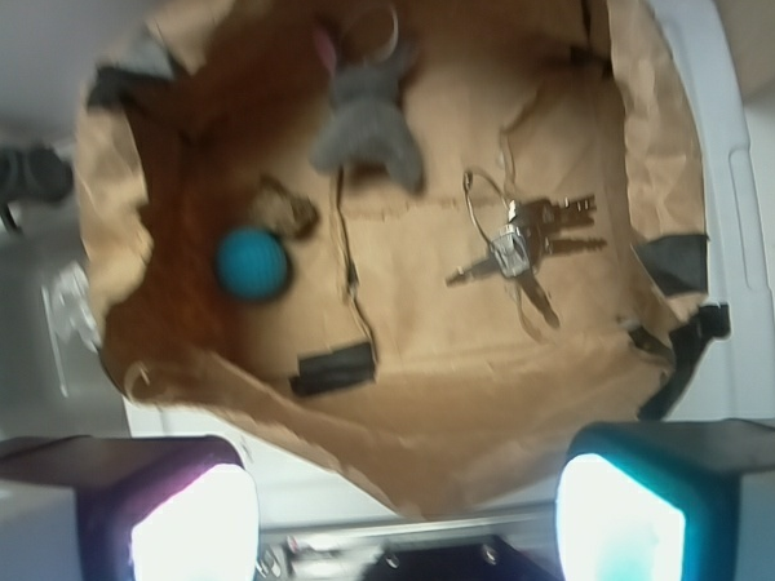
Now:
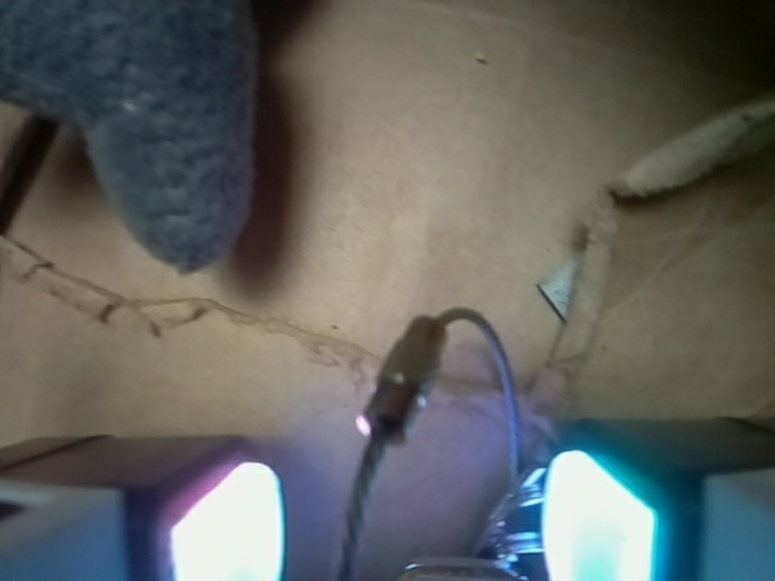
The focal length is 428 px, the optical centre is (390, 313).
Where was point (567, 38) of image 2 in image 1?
[478, 90]
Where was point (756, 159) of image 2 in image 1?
[542, 101]
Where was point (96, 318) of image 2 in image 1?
[380, 220]
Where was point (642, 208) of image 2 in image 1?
[514, 130]
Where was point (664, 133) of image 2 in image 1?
[515, 105]
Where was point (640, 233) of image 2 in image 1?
[516, 136]
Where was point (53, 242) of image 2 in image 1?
[358, 204]
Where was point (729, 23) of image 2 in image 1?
[524, 61]
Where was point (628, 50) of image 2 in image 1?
[496, 86]
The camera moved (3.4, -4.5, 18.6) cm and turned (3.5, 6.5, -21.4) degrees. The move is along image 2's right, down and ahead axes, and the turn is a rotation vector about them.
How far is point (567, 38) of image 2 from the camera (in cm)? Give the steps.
In image 1: (478, 90)
Lens distortion: too large to triangulate
Depth by eye ~ 6.8 cm
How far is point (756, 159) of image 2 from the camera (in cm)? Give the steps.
In image 1: (542, 101)
Lens distortion: too large to triangulate
Depth by eye ~ 6.3 cm
